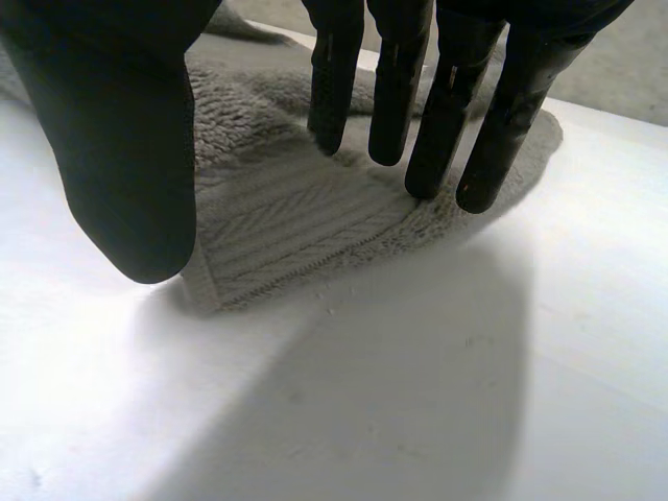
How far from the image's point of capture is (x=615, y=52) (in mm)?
505

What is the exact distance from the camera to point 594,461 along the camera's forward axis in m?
0.101

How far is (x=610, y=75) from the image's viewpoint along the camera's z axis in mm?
516

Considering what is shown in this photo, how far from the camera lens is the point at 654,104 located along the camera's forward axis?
506 mm

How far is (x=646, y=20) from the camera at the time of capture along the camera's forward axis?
0.479m
